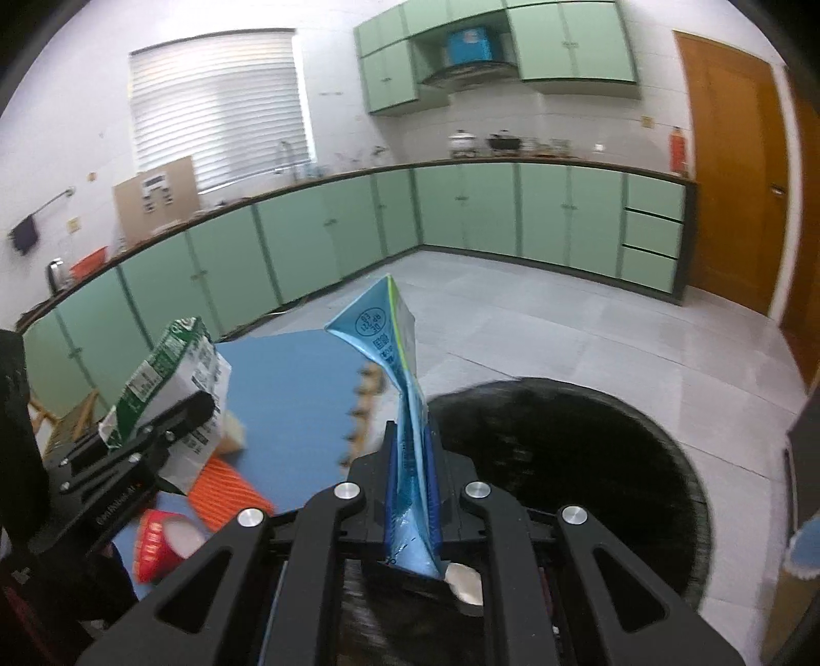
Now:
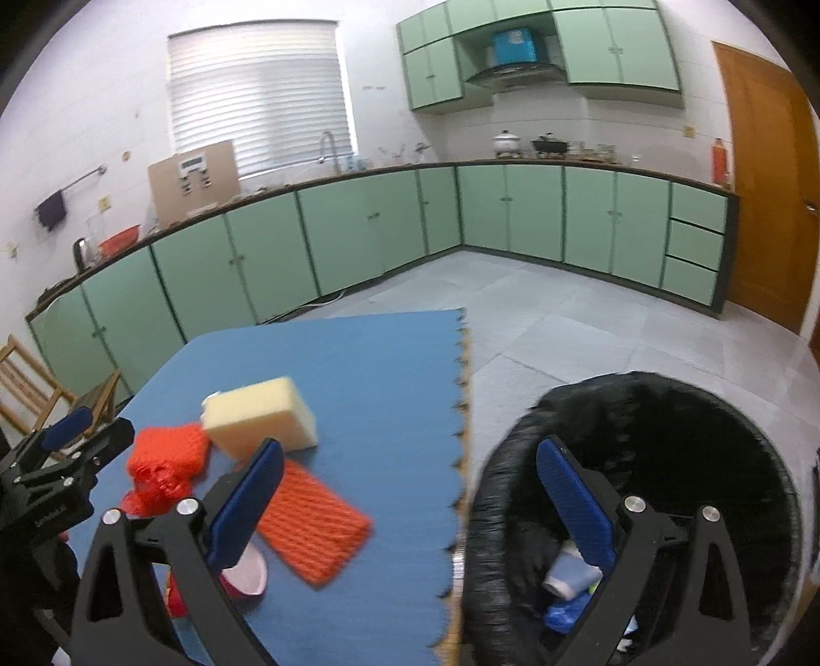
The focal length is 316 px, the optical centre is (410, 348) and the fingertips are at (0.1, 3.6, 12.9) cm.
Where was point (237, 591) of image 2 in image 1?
[176, 554]
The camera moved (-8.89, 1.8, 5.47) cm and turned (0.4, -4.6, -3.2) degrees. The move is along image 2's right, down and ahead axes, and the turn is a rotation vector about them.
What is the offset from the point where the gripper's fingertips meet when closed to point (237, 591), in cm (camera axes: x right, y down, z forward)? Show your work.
In image 1: (176, 554)
Lens distortion: too large to triangulate
Depth ≈ 14.0 cm
Right of the camera ≈ -11.7 cm
Down from the camera ≈ 16.5 cm
Offset = (right, down, depth) - fingertips = (-11.7, 16.5, 14.0) - (0.1, 3.6, 12.9) = (-11.8, 12.9, 1.1) cm
Would closing now pinch that exact spot? no
